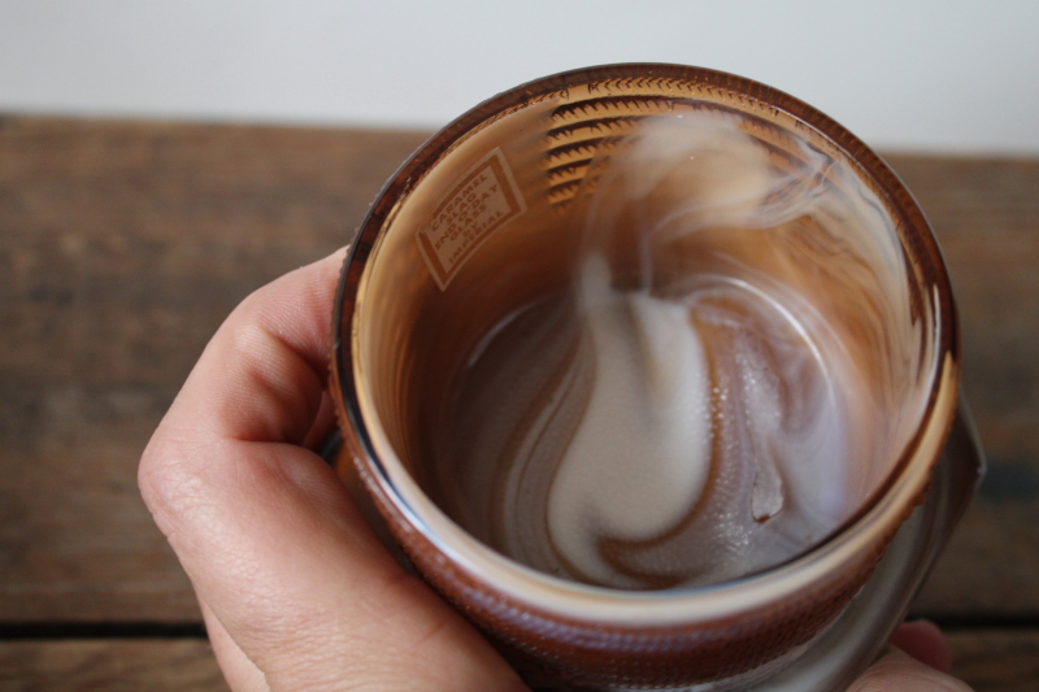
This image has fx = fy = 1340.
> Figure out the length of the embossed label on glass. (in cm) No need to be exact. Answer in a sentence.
End to end, the embossed label on glass spans about 2 cm.
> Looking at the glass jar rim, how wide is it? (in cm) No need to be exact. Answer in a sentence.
The estimated width of the glass jar rim is 8 cm.
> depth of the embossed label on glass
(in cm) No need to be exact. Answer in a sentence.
From the lens, the embossed label on glass is about 22 cm away.
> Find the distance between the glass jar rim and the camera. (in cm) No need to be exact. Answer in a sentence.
Looking through the camera, the glass jar rim is about 17 cm away.
